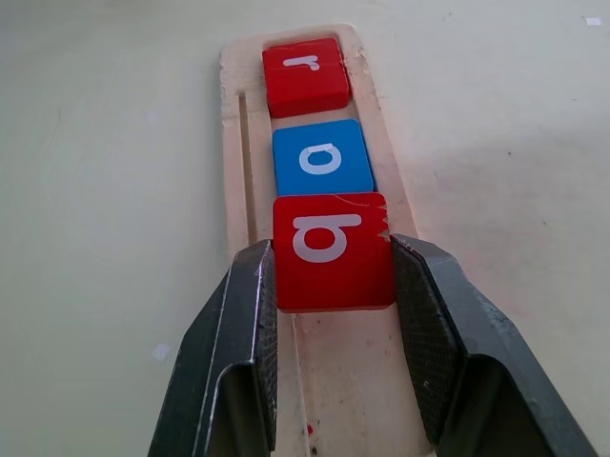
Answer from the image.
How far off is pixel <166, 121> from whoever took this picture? About 15.5 centimeters
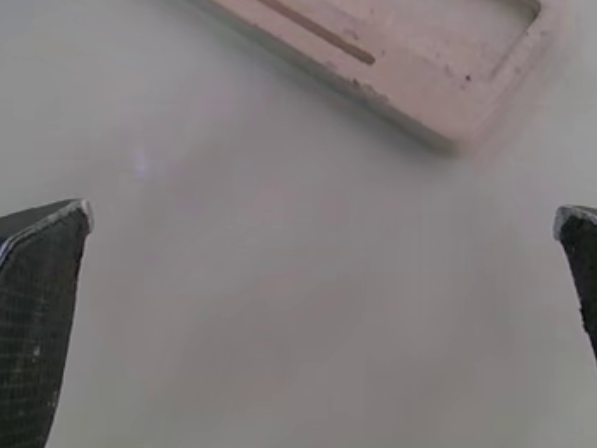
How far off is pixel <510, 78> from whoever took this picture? About 18.3 centimeters
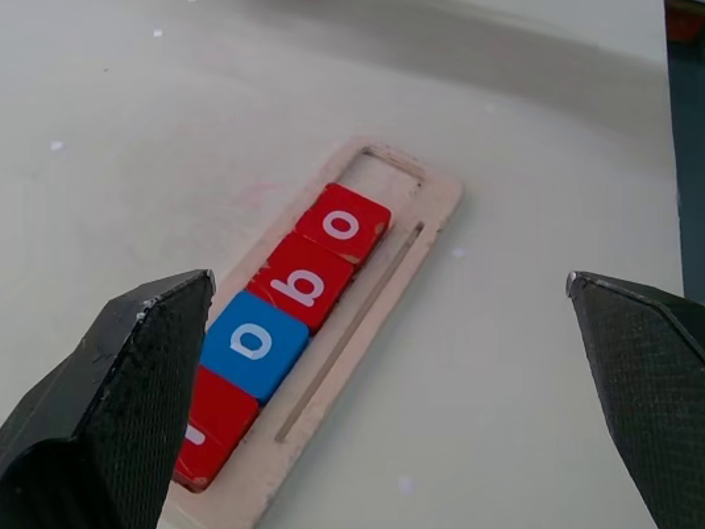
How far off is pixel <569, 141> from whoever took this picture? About 26.2 centimeters
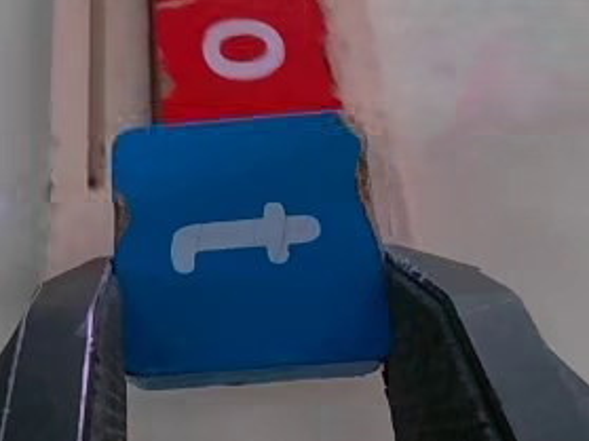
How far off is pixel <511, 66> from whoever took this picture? About 16.5 centimeters
